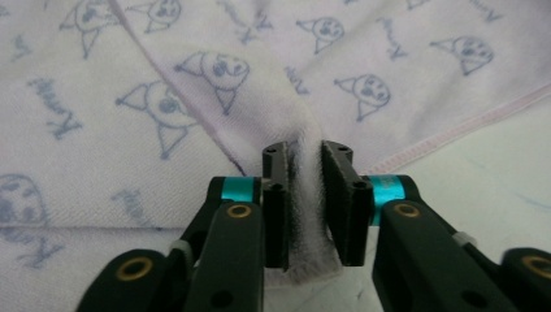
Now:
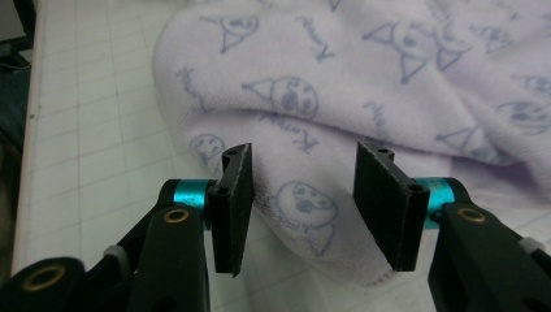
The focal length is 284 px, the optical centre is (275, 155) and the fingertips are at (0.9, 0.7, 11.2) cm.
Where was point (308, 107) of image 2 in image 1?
[31, 213]
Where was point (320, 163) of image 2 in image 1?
[50, 289]
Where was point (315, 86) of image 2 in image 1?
[42, 184]
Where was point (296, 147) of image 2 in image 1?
[24, 265]
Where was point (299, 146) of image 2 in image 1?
[30, 260]
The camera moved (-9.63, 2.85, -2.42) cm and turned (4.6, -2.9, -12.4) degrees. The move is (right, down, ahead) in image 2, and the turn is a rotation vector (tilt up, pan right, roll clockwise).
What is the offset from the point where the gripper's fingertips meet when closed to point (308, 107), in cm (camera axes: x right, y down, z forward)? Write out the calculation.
In image 1: (31, 213)
Lens distortion: small
With the camera's turn undone = (31, 213) rotated by (-4.6, 2.9, 12.4) degrees = (43, 183)
Shift in x = 43 - 308 = -265 px
Pixels from centre = 43 - 275 = -232 px
Depth = (focal length · move right - pixels from centre · move ahead) / shift = (284 · (-9.63) - (-232) · (-2.42)) / (-265) = (-2734.92 - 561.44) / (-265) = -3296.36 / (-265) = 12.4 cm
Right of the camera = (x - centre x) · depth / focal length = (308 - 275) · 12.4 / 284 = 1.4 cm
Down from the camera = (y - centre y) · depth / focal length = (107 - 155) · 12.4 / 284 = -2.1 cm
Offset = (right, down, depth) - fingertips = (1.4, -2.1, 12.4) - (0.9, 0.7, 11.2) = (0.5, -2.8, 1.2) cm
If I closed now, would that point be between the fingertips? no
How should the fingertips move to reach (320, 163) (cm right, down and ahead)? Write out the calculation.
In image 1: (50, 289)
Lens distortion: small
With the camera's turn undone = (50, 289) rotated by (-4.6, 2.9, 12.4) degrees = (40, 261)
Shift in x = 40 - 320 = -280 px
Pixels from centre = 40 - 275 = -235 px
Depth = (focal length · move right - pixels from centre · move ahead) / shift = (284 · (-9.63) - (-235) · (-2.42)) / (-280) = (-2734.92 - 568.7) / (-280) = -3303.62 / (-280) = 11.8 cm
Right of the camera = (x - centre x) · depth / focal length = (320 - 275) · 11.8 / 284 = 1.9 cm
Down from the camera = (y - centre y) · depth / focal length = (163 - 155) · 11.8 / 284 = 0.3 cm
Offset = (right, down, depth) - fingertips = (1.9, 0.3, 11.8) - (0.9, 0.7, 11.2) = (1.0, -0.4, 0.6) cm
If I closed now, would that point be between the fingertips? maybe
